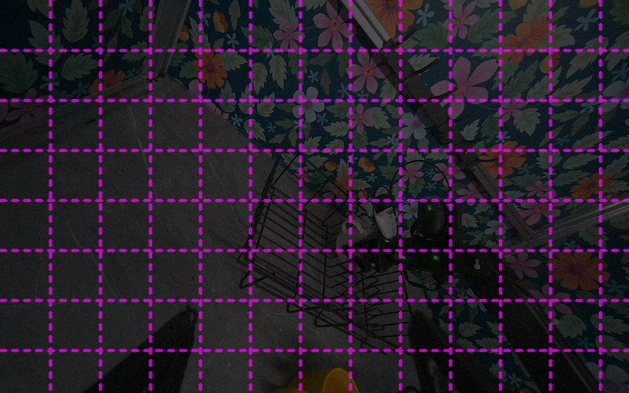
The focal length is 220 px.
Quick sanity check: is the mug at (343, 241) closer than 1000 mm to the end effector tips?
Yes.
